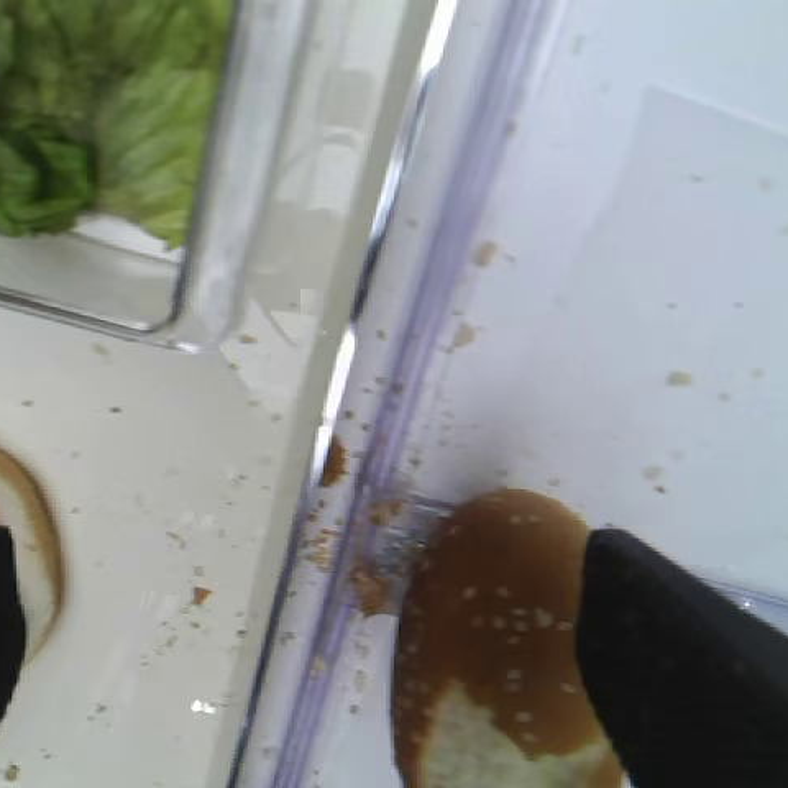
(1) Report the horizontal and vertical correction that brings the gripper in line with the torn seeded bun at <491, 710>.
Solution: 4.0 centimetres right, 5.2 centimetres down
(2) Robot, how far forward along the gripper's pointing direction is the torn seeded bun at <491, 710> from your fingertips?
Solution: about 3.0 centimetres
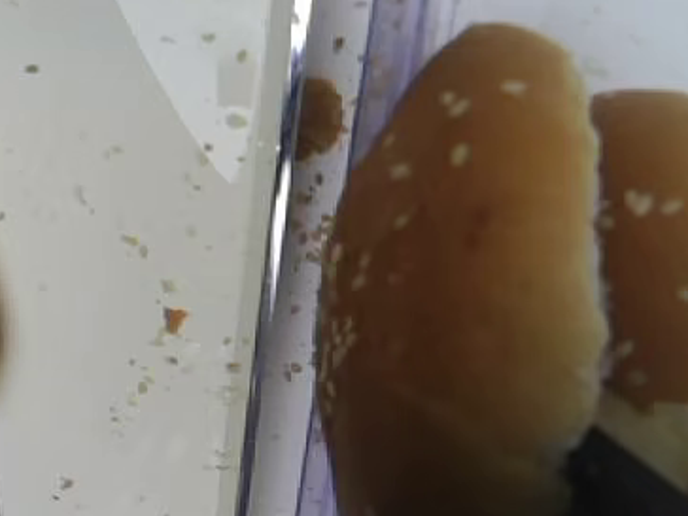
(3) Report the horizontal and vertical correction that brings the gripper in line with the torn seeded bun at <460, 335>.
Solution: 2.4 centimetres right, 2.2 centimetres up
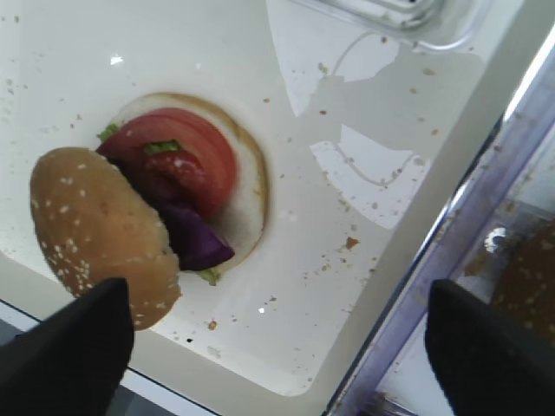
(4) Report the horizontal and vertical correction that brings the gripper in line with the torn seeded bun at <99, 233>.
Solution: 6.8 centimetres left, 0.2 centimetres up
